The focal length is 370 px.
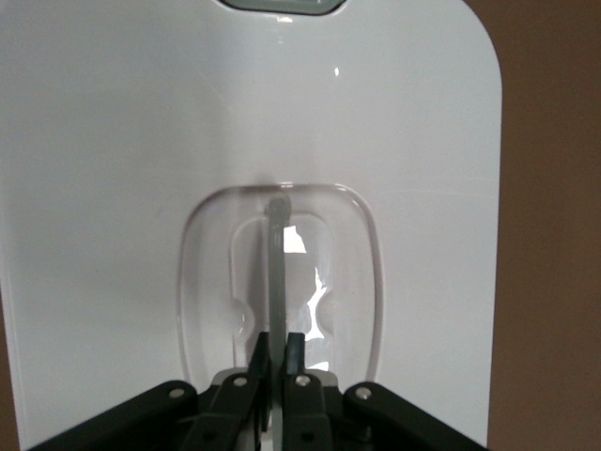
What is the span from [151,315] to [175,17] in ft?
0.424

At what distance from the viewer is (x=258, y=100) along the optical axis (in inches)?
6.44

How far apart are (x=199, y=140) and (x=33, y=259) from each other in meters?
0.087

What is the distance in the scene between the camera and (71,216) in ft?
0.507

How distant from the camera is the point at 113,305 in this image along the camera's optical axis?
16.2 cm

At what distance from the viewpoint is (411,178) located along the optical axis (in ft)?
0.589

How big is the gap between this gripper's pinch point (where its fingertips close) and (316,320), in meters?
0.027

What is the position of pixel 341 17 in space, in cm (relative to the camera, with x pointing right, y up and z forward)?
(1.7, 9.8, 16.7)

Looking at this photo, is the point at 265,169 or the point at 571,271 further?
the point at 571,271

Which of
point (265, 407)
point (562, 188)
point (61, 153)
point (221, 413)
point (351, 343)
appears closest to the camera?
point (221, 413)

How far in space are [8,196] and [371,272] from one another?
0.531ft

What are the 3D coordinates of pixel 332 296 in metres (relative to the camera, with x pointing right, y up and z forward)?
(0.014, -0.032, 0.176)

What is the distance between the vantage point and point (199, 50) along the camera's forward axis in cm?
15.6

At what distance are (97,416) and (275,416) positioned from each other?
0.191 feet

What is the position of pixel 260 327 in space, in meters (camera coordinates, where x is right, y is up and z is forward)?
(-0.020, -0.046, 0.171)

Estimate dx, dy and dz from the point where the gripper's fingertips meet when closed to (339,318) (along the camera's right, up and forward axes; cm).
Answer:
(2.8, 1.9, 1.4)

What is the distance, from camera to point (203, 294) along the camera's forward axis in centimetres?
16.6

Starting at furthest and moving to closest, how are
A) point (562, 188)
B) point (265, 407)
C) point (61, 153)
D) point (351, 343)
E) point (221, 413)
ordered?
point (562, 188) > point (351, 343) > point (61, 153) > point (265, 407) > point (221, 413)

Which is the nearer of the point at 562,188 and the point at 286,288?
the point at 286,288

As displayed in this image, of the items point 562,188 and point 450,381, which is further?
point 562,188

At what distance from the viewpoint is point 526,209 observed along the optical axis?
376mm

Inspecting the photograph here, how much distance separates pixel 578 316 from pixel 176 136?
458 mm

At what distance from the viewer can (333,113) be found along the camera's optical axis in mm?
170

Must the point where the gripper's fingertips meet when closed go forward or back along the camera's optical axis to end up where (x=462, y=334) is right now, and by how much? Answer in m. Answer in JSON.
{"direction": "forward", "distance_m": 0.035}

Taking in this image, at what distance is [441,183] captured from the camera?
0.184 meters

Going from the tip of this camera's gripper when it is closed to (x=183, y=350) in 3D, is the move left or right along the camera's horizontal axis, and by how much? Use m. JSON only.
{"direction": "left", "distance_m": 0.045}

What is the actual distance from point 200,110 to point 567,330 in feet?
1.465
